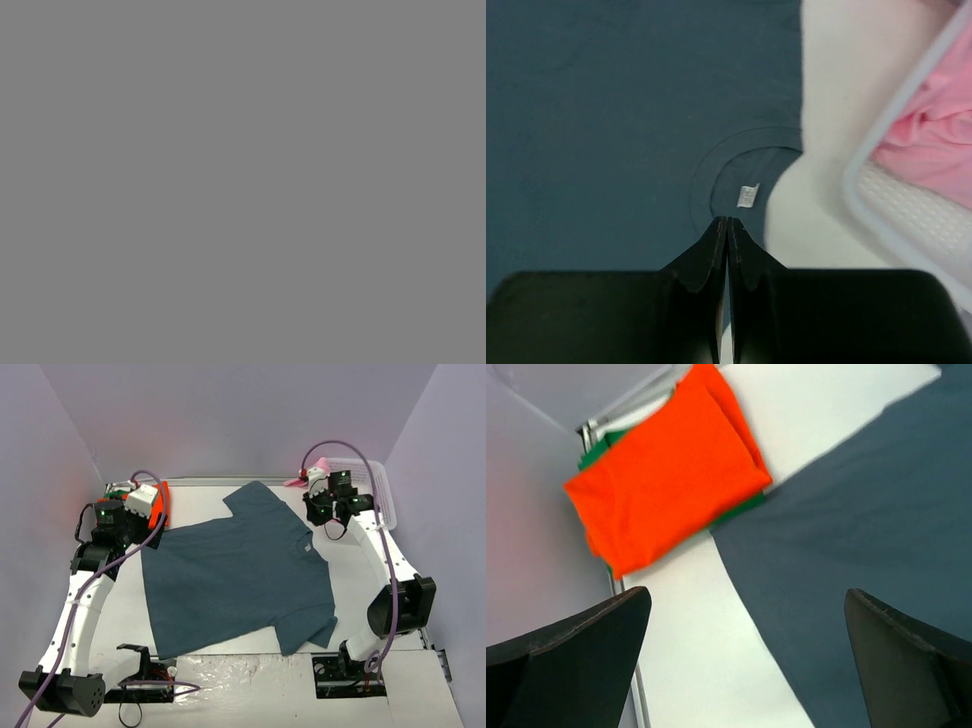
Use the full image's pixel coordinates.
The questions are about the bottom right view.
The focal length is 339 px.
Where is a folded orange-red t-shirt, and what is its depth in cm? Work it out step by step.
Position in the image: (668, 472)
Opposite edges: (582, 520), (744, 416)
Span in pixels = √((744 - 582)² + (520 - 416)²) = 193 px
Physical span ≈ 26.3 cm
Distance from the camera = focal length · physical span / span in pixels = 339 · 26.3 / 193 = 46.2 cm
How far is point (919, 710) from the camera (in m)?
0.082
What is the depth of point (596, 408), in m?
0.584
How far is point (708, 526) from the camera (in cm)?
47.3
